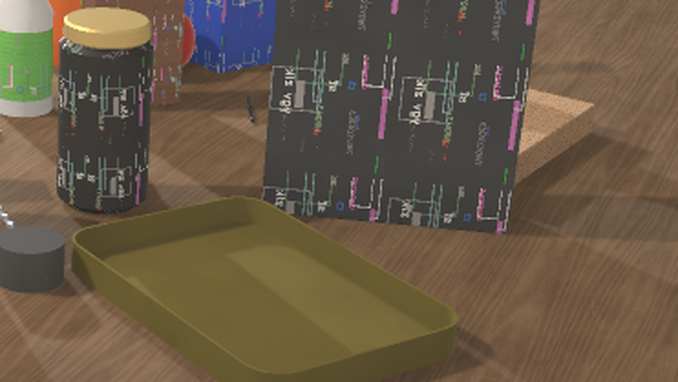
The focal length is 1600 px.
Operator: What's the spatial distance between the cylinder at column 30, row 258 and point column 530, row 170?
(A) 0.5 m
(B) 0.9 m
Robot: A
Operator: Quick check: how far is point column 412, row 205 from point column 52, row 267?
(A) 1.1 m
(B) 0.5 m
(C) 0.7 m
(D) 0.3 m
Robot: D
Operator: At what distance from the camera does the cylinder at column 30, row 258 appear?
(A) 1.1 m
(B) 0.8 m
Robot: A
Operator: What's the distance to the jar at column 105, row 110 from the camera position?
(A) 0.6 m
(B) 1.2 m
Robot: B
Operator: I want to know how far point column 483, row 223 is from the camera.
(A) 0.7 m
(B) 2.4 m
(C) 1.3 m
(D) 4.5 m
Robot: C
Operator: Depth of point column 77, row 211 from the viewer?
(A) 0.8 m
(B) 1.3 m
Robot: B
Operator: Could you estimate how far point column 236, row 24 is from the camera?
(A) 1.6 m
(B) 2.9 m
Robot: A
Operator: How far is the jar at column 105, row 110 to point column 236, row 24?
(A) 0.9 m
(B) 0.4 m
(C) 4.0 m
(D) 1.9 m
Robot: B
